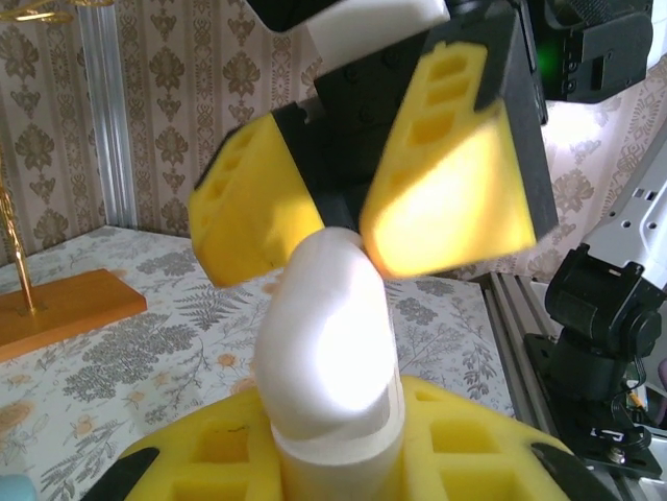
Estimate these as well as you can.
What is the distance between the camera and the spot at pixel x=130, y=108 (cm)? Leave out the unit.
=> 75.4
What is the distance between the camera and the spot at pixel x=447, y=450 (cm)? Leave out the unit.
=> 6.9
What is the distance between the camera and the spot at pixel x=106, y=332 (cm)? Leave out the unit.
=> 46.4
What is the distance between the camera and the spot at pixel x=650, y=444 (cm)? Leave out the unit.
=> 35.9
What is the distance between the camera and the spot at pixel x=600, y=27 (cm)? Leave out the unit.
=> 19.6
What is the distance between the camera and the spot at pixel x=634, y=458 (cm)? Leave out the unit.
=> 34.1
